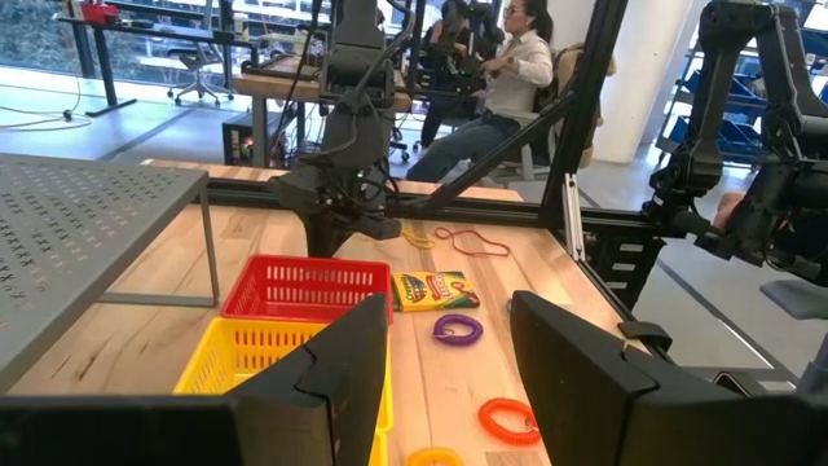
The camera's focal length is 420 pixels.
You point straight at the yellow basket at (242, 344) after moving 16.6cm to the left and 16.1cm down.
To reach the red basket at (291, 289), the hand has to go left.
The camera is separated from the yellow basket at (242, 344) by 37.0cm.
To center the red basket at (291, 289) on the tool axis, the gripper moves 15.3cm to the left and 16.2cm down.
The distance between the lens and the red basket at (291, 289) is 47.3cm.
